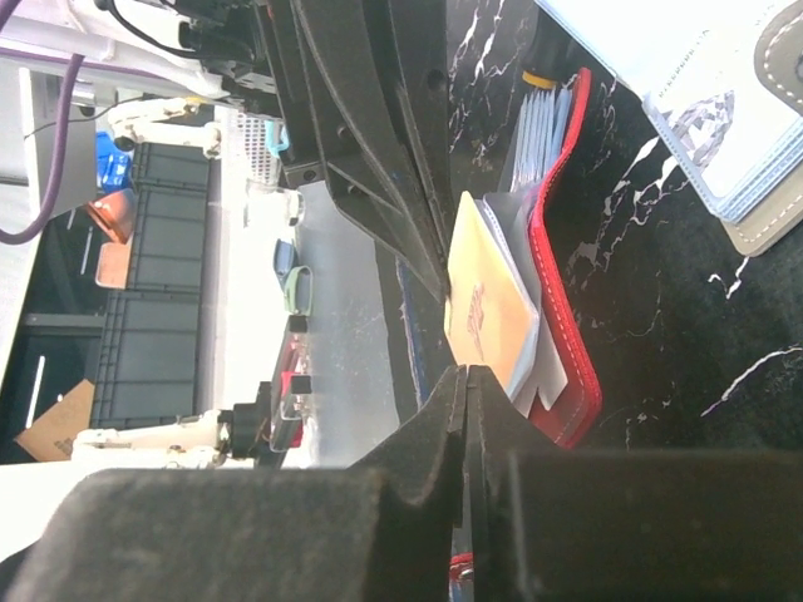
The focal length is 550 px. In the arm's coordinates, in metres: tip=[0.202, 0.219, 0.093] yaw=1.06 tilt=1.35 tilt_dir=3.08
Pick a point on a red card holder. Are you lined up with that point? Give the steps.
Red card holder: pixel (565, 423)
Going straight down, the gripper lands at: (543, 374)
Gap right in the picture ≈ 0.007 m
Gap up in the picture ≈ -0.014 m
Picture right, in the arm's axes = (cos(yaw), sin(yaw)) = (cos(1.06), sin(1.06)) = (0.489, 0.872)
Picture up, in the arm's axes = (-sin(yaw), cos(yaw)) = (-0.872, 0.489)
Move = gap right · picture right + gap up · picture up = 0.007 · (0.489, 0.872) + (-0.014) · (-0.872, 0.489) = (0.016, -0.001) m
Goal = tip + move = (0.202, 0.219) + (0.016, -0.001) = (0.218, 0.218) m
Distance to move = √(0.016² + (-0.001)²) = 0.016 m
Lined up (within 0.02 m)? 0.016 < 0.02, so yes
